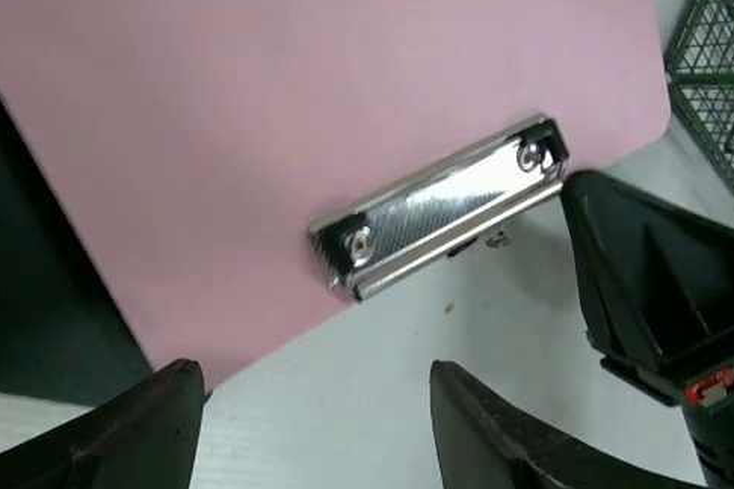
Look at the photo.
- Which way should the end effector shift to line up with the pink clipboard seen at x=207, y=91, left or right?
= left
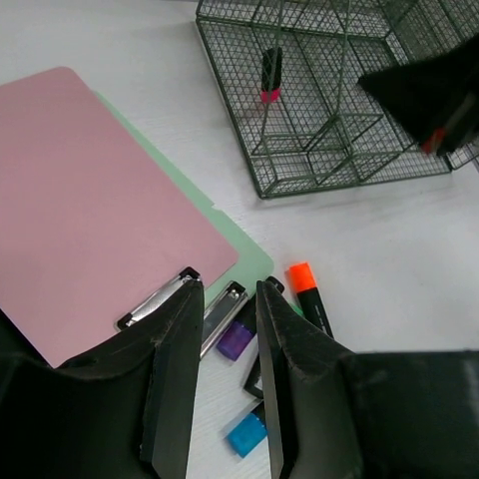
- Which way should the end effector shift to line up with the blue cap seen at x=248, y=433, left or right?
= right
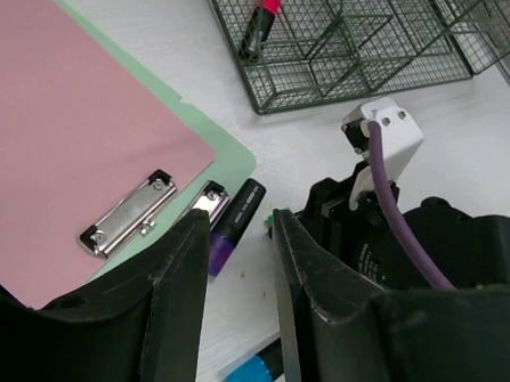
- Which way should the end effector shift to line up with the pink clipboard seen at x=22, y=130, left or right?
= left
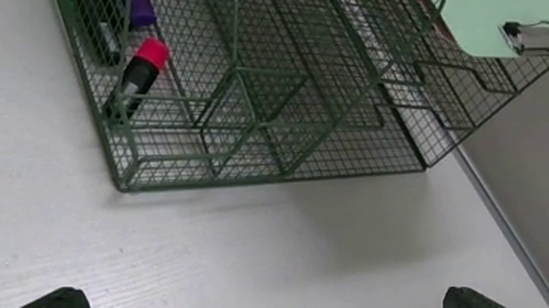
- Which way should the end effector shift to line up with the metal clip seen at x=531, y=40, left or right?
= right
